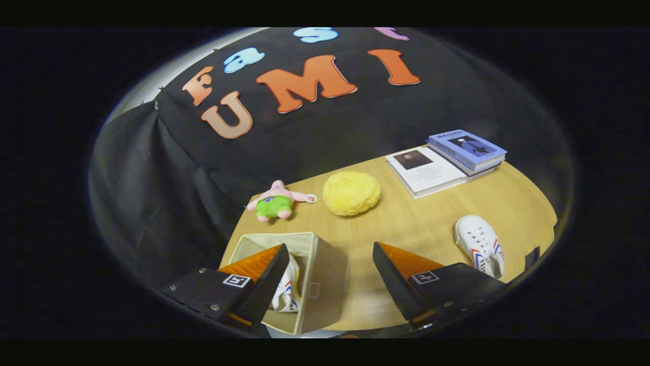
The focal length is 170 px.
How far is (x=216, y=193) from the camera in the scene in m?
0.921

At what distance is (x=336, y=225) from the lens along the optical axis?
0.444 m

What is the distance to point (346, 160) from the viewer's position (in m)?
0.797

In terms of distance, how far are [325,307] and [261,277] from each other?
189mm

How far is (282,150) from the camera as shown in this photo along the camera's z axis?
767mm

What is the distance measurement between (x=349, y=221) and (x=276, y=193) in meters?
0.266

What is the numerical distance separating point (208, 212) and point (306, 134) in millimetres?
845

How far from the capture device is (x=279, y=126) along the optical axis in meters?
0.680

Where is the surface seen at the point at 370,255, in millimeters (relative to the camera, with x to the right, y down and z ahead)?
(88, 164, 326)

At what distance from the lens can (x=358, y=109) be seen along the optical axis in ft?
2.037

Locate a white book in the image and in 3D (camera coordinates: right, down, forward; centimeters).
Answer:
(424, 170), at (29.2, -6.8, 45.2)

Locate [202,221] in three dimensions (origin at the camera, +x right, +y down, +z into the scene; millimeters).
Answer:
(-815, 233, 826)

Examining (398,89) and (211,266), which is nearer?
(398,89)

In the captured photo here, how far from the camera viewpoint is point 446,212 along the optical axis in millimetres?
329

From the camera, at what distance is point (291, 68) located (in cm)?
49.2

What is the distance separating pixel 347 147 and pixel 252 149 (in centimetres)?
47.4

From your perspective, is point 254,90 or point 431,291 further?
point 254,90

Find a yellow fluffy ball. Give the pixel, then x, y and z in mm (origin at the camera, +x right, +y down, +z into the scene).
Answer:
(351, 192), at (53, 9, 393)

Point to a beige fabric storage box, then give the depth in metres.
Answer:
[325, 274], 0.232 metres

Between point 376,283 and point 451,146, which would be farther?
point 451,146
